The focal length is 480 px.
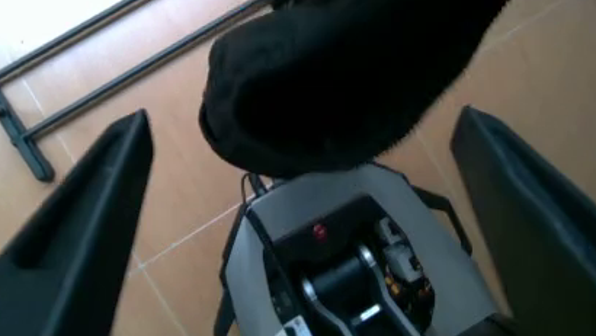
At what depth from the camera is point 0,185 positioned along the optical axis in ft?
3.74

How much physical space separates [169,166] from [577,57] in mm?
1245

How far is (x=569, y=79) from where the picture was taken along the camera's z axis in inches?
57.15

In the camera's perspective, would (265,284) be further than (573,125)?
No

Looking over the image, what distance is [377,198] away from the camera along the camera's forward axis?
1.07 m

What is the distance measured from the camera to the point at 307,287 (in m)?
1.08

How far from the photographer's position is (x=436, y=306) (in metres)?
1.11

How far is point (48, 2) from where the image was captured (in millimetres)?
1131

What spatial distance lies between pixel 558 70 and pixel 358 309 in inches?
37.78

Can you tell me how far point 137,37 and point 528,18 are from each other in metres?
1.12

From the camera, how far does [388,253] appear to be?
116.7cm

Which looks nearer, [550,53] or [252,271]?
[252,271]

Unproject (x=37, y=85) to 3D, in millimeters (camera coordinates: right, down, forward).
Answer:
(-659, -209, 1141)

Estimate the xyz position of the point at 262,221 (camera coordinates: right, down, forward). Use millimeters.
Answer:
(-79, 114, 1015)

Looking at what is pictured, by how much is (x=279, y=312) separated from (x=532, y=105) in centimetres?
96.7

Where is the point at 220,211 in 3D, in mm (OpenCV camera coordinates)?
(-209, 114, 1250)

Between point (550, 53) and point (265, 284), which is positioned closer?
point (265, 284)

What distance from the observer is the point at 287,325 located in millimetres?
1056

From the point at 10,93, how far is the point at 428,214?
1.05 meters

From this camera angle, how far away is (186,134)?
1.22 metres

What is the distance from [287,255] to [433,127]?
23.90 inches
